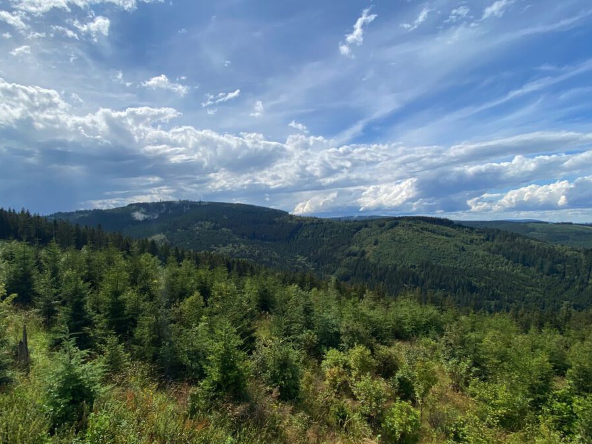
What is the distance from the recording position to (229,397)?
519 inches

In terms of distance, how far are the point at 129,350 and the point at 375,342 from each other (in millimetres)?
19506

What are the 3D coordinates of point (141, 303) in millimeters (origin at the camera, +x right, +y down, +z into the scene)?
(-10989, 5816, 21099)

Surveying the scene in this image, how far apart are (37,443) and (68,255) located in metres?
38.2

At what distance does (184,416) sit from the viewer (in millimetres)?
11357

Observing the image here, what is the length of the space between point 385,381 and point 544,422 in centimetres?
925

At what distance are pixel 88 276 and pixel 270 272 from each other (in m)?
49.7

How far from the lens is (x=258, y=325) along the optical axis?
32370 millimetres

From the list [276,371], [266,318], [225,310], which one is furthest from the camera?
[266,318]

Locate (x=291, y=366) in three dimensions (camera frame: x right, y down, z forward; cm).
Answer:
(-36, 744, 1612)

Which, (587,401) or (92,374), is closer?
(92,374)

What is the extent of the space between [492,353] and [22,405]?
32.4 m

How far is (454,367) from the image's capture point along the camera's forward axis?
26.7 m

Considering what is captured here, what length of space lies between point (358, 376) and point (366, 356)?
1.31m

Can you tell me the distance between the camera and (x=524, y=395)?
1900 centimetres

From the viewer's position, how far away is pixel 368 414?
621 inches

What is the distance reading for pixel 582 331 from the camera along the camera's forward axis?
64.0 m

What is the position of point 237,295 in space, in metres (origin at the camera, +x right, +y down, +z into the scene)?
(-6.77, 8.26, 34.60)

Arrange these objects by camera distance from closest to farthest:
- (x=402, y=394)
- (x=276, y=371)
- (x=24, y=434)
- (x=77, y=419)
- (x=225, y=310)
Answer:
(x=24, y=434) < (x=77, y=419) < (x=276, y=371) < (x=402, y=394) < (x=225, y=310)

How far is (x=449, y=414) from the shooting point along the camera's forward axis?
648 inches

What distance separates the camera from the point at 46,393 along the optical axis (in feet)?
28.5

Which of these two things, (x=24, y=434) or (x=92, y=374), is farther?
(x=92, y=374)

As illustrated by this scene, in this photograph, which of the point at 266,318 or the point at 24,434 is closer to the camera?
the point at 24,434
